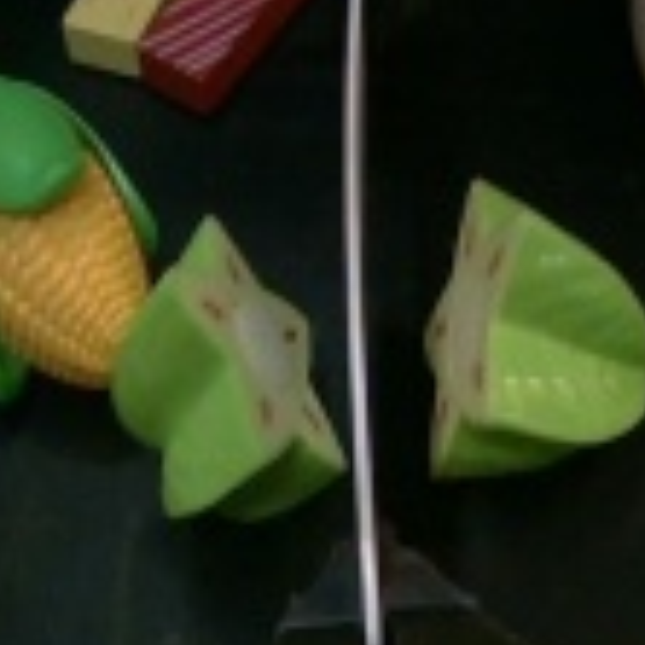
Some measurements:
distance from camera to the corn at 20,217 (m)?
0.196
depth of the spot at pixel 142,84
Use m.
0.264
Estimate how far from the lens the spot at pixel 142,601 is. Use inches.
7.2
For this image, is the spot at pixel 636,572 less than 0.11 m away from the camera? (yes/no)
No.
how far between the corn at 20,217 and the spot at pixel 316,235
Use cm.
7.2
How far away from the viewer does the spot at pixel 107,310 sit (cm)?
19.5
